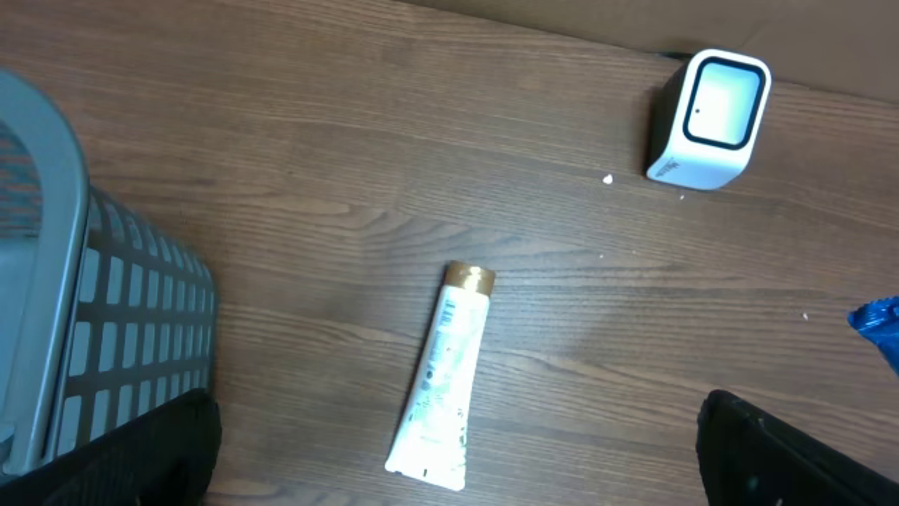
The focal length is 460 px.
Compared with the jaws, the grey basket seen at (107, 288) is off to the left.
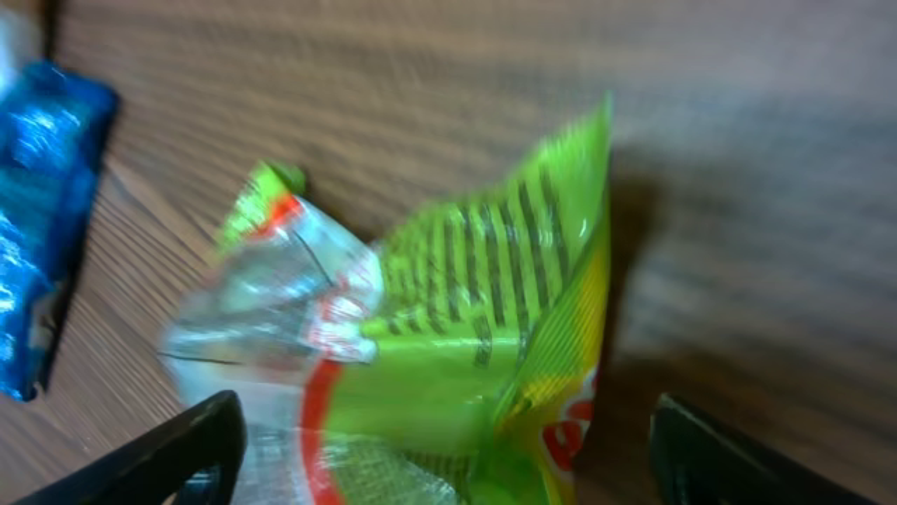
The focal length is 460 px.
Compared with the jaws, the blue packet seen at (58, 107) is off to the left.
